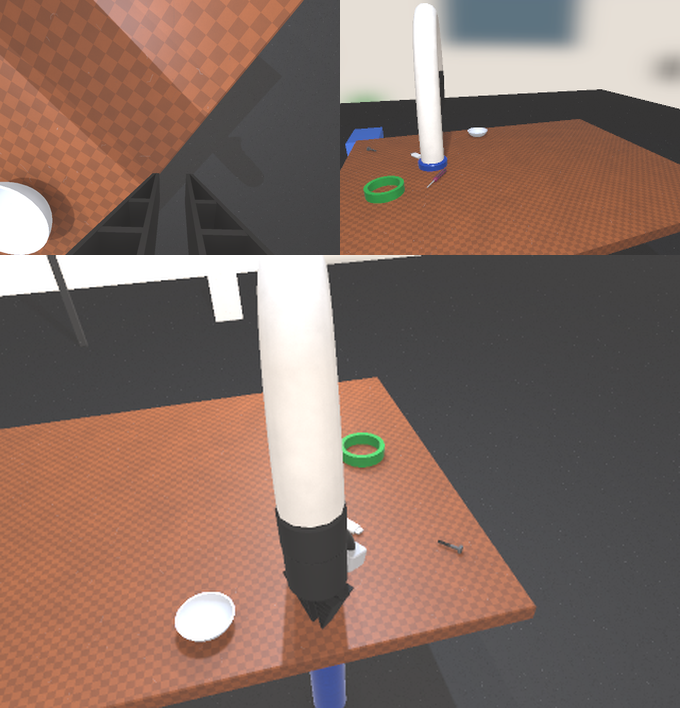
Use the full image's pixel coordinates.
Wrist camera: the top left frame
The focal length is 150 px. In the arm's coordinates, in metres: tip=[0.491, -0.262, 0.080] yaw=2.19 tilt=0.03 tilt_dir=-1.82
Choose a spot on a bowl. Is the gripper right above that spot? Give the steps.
Bowl: pixel (23, 219)
Where the gripper would land: (174, 140)
Gap right in the image ≈ -0.163 m
Gap up in the image ≈ -0.095 m
Image right, in the arm's axes = (cos(yaw), sin(yaw)) = (cos(2.19), sin(2.19)) = (-0.580, 0.814)
Image up, in the arm's axes = (-sin(yaw), cos(yaw)) = (-0.814, -0.580)
Move = gap right * image right + gap up * image up = -0.163 * (-0.580, 0.814) + (-0.095) * (-0.814, -0.580) = (0.172, -0.078) m
Target = tip + move = (0.491, -0.262) + (0.172, -0.078) = (0.663, -0.340) m
Length of the move = sqrt(0.172^2 + (-0.078)^2) = 0.189 m
Lined up (within 0.02 m)? 0.189 >= 0.02, so no
